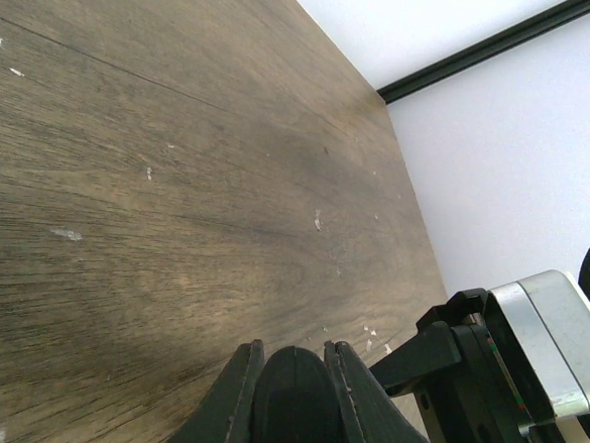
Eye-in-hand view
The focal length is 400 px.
Quick one: depth of the spot at x=580, y=413? Use a full sentence.
The spot at x=580, y=413 has a depth from the camera of 0.111m.
Along the viewing direction, how far away is the spot at x=288, y=165? Use a full sentence.
The depth at the spot at x=288, y=165 is 0.301m.
Tell me how far into the scene the spot at x=232, y=61 sits, measured from the camera. Use a full sentence.
The spot at x=232, y=61 has a depth from the camera of 0.275m.
Is it the spot at x=297, y=408 or the spot at x=306, y=122 that's closer to the camera? Use a full sentence.
Of the spot at x=306, y=122 and the spot at x=297, y=408, the one nearer the lens is the spot at x=297, y=408.
